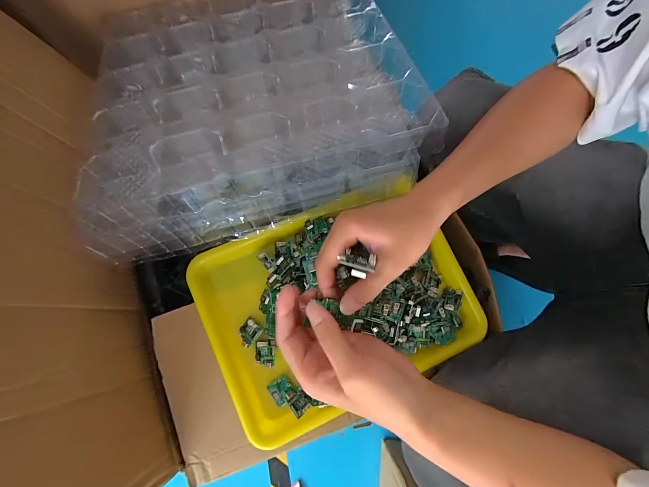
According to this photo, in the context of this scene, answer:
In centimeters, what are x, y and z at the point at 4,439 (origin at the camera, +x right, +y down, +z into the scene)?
(-24.3, 14.9, 21.3)

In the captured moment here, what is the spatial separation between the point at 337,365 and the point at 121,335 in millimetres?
301

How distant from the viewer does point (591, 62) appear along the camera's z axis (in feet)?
0.854

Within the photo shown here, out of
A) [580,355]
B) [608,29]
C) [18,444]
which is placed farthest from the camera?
[580,355]

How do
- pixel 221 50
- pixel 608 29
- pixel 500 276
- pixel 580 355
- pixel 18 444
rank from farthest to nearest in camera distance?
pixel 500 276 > pixel 221 50 > pixel 580 355 > pixel 608 29 > pixel 18 444

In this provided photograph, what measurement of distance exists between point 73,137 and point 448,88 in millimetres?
479

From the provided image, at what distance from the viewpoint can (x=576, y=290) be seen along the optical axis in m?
0.427

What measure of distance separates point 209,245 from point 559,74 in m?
0.428

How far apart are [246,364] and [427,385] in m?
0.226

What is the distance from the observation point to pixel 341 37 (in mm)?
417

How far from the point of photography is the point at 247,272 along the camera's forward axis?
1.283ft

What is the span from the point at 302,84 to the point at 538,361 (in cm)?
45.0

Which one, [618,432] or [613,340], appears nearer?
[618,432]

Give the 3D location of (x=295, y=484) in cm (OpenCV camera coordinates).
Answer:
(-6.4, 53.7, 62.6)

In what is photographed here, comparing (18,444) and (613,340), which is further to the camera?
(613,340)

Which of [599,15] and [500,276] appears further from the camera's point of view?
[500,276]

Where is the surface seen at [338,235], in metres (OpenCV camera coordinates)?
(0.012, -0.007, 0.247)

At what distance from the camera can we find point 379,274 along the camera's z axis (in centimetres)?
24.5

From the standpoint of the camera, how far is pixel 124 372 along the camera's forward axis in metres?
0.335

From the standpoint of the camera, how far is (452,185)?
259 millimetres

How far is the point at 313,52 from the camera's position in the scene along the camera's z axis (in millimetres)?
406

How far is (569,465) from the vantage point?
223mm

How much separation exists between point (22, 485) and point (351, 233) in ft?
1.052
